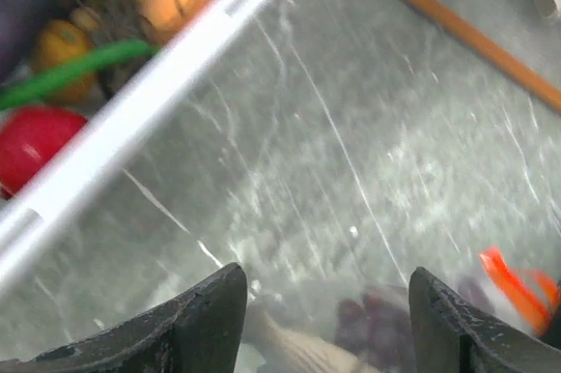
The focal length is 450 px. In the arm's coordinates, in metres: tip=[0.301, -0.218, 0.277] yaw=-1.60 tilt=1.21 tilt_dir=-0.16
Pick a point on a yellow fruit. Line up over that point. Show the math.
Yellow fruit: pixel (62, 44)
Going straight down, the gripper lands at: (235, 326)
Error right in the picture ≈ -0.153 m
Error up in the picture ≈ 0.197 m
Picture right, in the arm's axes = (cos(yaw), sin(yaw)) = (cos(-1.60), sin(-1.60)) = (-0.029, -1.000)
Picture up, in the arm's axes = (-sin(yaw), cos(yaw)) = (1.000, -0.029)
Move = error right × picture right + error up × picture up = -0.153 × (-0.029, -1.000) + 0.197 × (1.000, -0.029) = (0.201, 0.147) m
New position = tip + move = (0.301, -0.218) + (0.201, 0.147) = (0.502, -0.071) m
Length of the move = √(0.201² + 0.147²) = 0.249 m
Lined up to begin with (within 0.02 m)? 0.249 ≥ 0.02, so no
